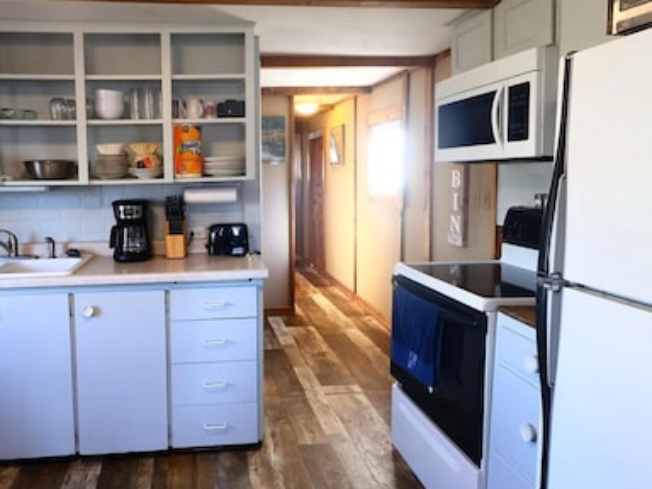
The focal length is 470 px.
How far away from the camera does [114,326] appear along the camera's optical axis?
2.21 metres

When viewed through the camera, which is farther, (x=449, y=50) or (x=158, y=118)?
(x=449, y=50)

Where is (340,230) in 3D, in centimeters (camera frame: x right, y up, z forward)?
(13, 19, 589)

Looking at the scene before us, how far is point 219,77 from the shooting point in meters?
2.53

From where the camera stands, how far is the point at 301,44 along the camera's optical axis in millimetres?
3163

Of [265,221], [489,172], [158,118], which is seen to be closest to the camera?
[158,118]

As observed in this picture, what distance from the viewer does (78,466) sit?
88.3 inches

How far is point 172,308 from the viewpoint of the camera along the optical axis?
7.47 feet

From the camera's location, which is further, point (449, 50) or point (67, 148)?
point (449, 50)

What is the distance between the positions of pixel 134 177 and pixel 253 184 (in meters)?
0.72

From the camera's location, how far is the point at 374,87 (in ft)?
15.5

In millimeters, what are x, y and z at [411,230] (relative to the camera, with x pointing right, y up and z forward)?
(690, 138, 4201)

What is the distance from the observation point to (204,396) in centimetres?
239

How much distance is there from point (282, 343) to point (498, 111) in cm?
262

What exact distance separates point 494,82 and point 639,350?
1.31 metres

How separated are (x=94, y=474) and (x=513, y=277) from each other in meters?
2.15

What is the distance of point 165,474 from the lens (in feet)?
7.38

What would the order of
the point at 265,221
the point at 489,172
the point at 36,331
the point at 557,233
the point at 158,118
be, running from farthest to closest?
the point at 265,221
the point at 489,172
the point at 158,118
the point at 36,331
the point at 557,233

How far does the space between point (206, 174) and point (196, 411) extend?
1280 millimetres

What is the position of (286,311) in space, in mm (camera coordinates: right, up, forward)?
(-435, -661, 4777)

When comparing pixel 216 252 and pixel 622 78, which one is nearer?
pixel 622 78

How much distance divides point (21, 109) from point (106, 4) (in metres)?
0.83

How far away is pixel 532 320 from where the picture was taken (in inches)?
66.3
